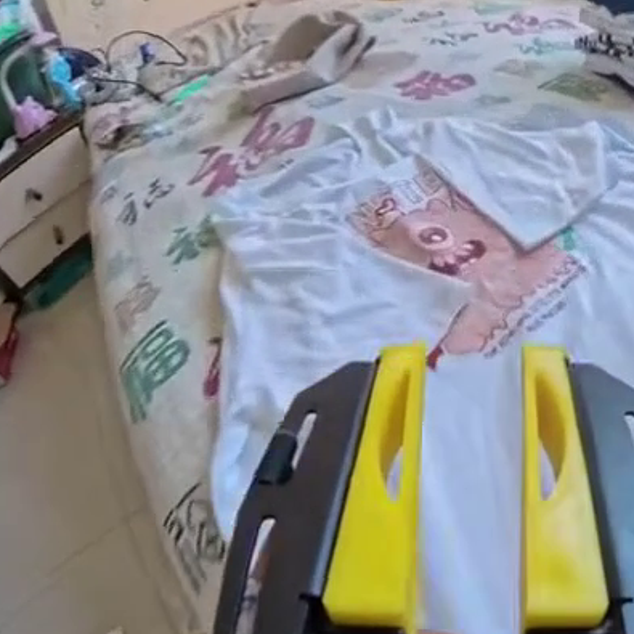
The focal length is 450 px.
> Which lies at a shorter distance from the camera: the surface at <138, 344> or the surface at <280, 52>? Answer in a sentence.
When the surface at <138, 344> and the surface at <280, 52> are compared by distance to the camera, the closer is the surface at <138, 344>.
> Can the camera see the bed right now? Return a boolean.
true
